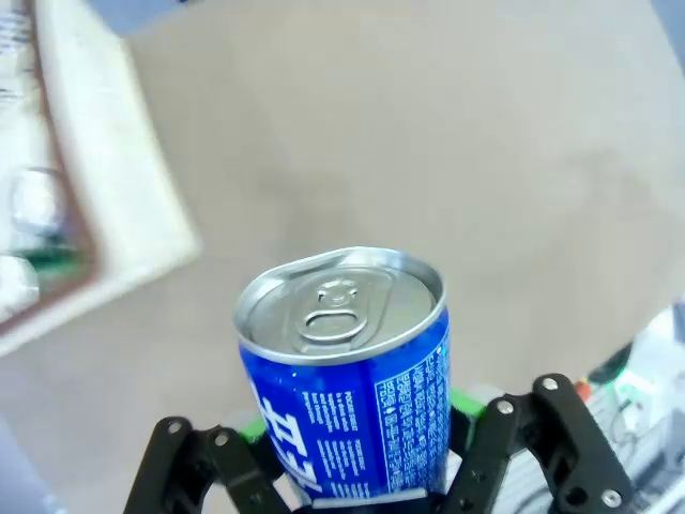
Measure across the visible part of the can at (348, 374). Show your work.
Real span: about 4.9 cm
Edge pixels: (251, 384), (448, 364)
Span in pixels = sqrt((448 - 251)^2 + (384 - 364)^2) = 198 px
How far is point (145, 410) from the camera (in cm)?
37.2
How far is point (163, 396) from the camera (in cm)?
37.4
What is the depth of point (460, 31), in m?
0.376
